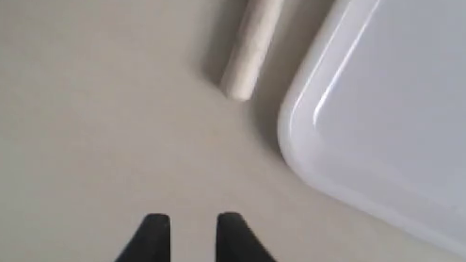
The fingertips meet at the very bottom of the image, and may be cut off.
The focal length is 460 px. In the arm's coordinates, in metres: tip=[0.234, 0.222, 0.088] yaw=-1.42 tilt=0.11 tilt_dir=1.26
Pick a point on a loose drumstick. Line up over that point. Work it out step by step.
Loose drumstick: pixel (266, 5)
Where the gripper would land: (212, 124)
Error right in the image ≈ 0.021 m
Error up in the image ≈ 0.054 m
Image right, in the arm's axes = (cos(yaw), sin(yaw)) = (cos(-1.42), sin(-1.42)) = (0.150, -0.989)
Image up, in the arm's axes = (-sin(yaw), cos(yaw)) = (0.989, 0.150)
Move = error right × image right + error up × image up = 0.021 × (0.150, -0.989) + 0.054 × (0.989, 0.150) = (0.057, -0.013) m
Target = tip + move = (0.234, 0.222) + (0.057, -0.013) = (0.291, 0.209) m
Distance to move = √(0.057² + (-0.013)²) = 0.058 m
Already lined up (within 0.02 m)? 0.058 ≥ 0.02, so no
